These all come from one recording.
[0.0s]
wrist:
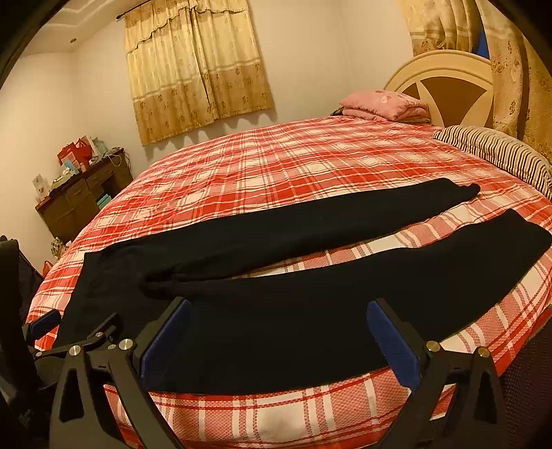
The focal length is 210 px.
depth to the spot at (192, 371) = 17 centimeters.
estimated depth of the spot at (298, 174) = 51 centimeters.
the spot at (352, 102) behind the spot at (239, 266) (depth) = 94 centimeters.
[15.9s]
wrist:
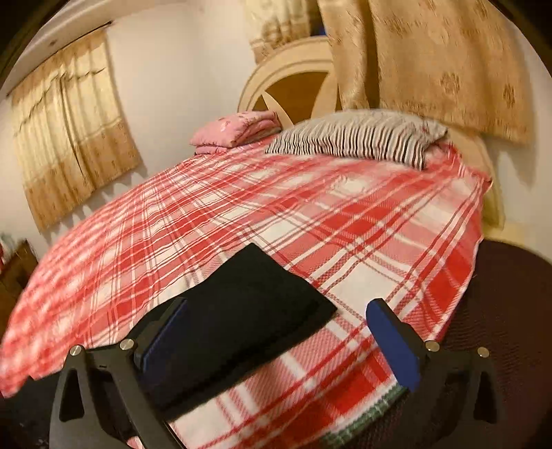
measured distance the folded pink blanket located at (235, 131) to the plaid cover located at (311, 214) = 93 centimeters.
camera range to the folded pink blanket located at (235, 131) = 104 centimeters.
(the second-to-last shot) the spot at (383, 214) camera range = 31 centimeters.
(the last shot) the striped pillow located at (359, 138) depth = 53 centimeters.
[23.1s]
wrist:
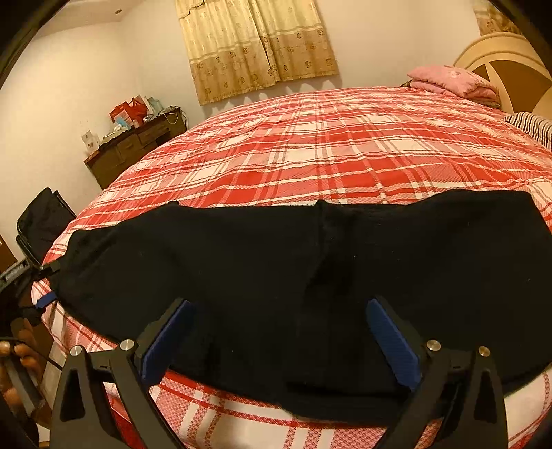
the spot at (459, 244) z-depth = 10 centimeters.
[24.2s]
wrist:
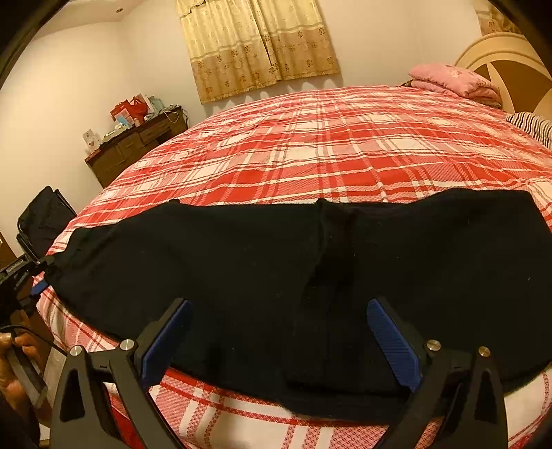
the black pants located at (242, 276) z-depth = 14 centimeters.
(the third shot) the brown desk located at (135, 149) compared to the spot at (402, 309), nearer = The spot at (402, 309).
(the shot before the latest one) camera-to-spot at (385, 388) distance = 7 centimeters.
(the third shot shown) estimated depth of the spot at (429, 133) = 28 centimeters.
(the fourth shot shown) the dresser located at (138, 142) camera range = 150 centimeters.
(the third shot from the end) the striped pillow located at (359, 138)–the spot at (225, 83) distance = 166 centimeters.
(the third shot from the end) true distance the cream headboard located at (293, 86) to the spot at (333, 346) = 121 centimeters.
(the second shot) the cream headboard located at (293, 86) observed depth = 95 centimeters.
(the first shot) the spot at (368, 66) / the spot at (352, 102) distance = 80 centimeters.
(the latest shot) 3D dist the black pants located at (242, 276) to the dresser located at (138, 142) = 206 centimeters.
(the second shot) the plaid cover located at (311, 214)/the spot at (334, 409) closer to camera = The spot at (334, 409).
